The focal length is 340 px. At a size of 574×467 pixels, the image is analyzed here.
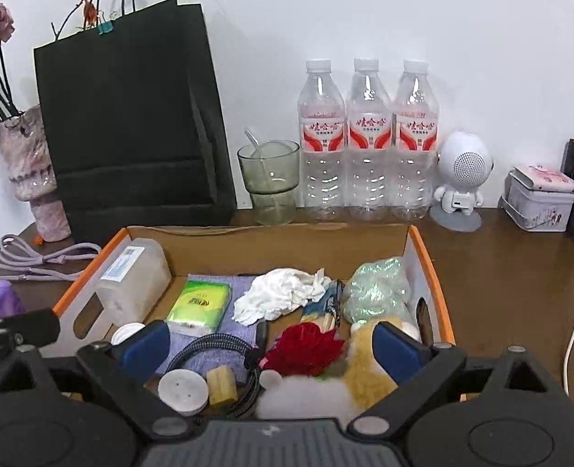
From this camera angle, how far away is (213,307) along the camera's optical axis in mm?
322

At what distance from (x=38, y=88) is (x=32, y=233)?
1.079 ft

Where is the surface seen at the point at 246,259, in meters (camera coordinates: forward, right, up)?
(0.375, -0.045, -0.028)

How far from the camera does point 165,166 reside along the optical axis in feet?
1.345

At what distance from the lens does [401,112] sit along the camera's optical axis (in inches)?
16.18

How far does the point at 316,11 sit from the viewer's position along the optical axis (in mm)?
387

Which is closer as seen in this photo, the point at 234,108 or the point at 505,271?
the point at 505,271

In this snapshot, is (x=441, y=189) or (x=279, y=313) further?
(x=441, y=189)

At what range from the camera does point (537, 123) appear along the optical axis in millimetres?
416

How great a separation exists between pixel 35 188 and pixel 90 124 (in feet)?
0.572

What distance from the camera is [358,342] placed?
0.807 ft

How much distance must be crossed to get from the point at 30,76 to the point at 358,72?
22.67 inches

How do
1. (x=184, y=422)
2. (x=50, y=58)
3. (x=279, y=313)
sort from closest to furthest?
(x=184, y=422) < (x=279, y=313) < (x=50, y=58)

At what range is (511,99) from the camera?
0.406 meters

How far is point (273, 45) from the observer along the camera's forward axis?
42.0 centimetres

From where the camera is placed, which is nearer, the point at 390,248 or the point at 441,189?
the point at 390,248

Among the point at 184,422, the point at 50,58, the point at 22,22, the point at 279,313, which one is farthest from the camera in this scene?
the point at 22,22

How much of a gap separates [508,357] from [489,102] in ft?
1.559

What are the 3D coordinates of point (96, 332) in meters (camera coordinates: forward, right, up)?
(0.302, -0.196, -0.101)

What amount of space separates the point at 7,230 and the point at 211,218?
0.662 meters

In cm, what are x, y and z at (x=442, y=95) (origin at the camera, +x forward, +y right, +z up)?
(42.6, 22.3, 19.7)

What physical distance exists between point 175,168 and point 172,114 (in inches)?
2.76

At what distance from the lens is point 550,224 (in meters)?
0.418
